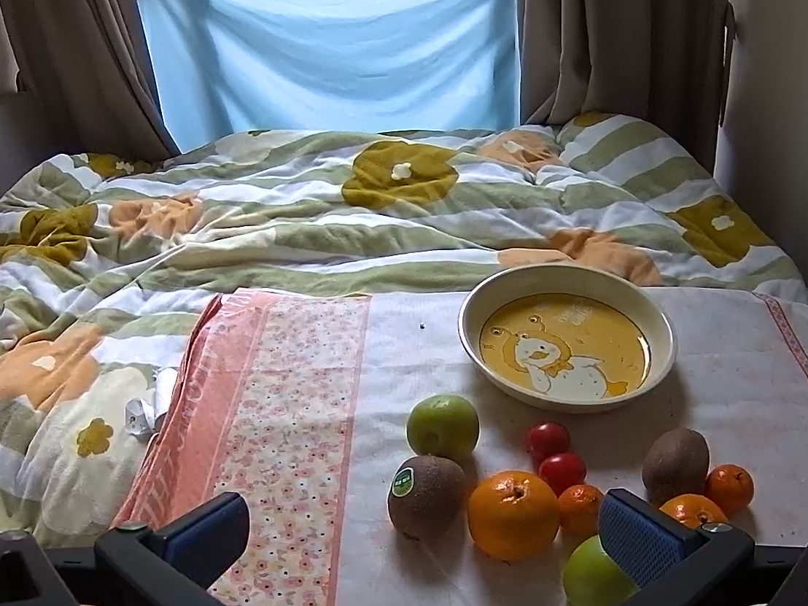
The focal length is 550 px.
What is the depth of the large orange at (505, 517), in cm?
35.7
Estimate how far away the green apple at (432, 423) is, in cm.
39.7
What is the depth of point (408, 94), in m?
1.537
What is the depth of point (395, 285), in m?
0.902
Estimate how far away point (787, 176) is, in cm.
107.5
